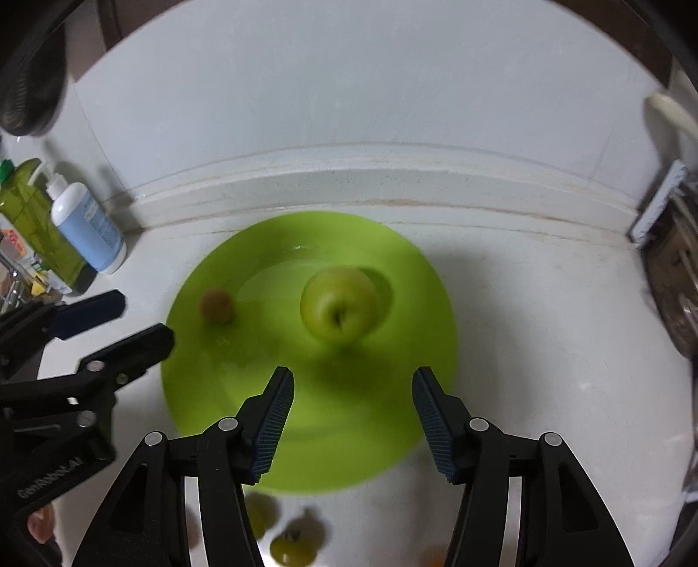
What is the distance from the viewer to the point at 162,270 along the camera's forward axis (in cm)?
24.1

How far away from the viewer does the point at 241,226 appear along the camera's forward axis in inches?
10.36

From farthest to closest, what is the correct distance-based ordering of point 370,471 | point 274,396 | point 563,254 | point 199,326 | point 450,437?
point 563,254, point 199,326, point 370,471, point 274,396, point 450,437

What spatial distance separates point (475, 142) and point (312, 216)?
17.3 centimetres

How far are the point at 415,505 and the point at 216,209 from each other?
33.4cm

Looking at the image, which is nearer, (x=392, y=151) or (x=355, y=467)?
(x=355, y=467)

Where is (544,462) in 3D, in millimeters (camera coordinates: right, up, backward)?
(48, -41, -45)

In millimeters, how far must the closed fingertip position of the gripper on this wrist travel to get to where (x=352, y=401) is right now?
42

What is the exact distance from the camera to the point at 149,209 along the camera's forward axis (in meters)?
0.258

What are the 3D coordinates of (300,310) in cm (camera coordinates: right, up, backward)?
(-3.3, -0.7, -17.0)

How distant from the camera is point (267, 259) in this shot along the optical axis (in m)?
0.221

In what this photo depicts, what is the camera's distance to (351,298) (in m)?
0.156

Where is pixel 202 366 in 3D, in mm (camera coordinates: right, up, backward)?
(-112, -50, -174)

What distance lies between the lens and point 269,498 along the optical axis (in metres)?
0.133

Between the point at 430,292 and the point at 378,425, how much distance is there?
0.096m

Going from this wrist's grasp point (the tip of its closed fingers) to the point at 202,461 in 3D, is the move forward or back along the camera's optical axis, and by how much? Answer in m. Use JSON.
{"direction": "back", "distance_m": 0.075}

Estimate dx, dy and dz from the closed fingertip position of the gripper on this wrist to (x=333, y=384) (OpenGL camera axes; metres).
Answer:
(-0.013, -0.019, -0.040)

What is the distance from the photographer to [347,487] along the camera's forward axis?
12.3cm

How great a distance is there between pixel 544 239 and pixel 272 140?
298 millimetres

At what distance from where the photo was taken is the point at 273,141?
0.216m

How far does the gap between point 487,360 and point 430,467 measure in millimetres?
86

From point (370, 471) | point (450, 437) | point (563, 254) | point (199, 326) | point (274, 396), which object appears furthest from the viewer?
point (563, 254)

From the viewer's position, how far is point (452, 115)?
0.610 ft

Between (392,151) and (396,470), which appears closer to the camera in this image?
(396,470)

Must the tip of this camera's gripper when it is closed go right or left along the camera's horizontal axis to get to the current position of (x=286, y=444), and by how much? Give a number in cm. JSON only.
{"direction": "left", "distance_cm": 4.1}

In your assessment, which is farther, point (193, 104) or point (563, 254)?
point (563, 254)

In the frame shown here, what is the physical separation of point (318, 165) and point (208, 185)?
0.408 feet
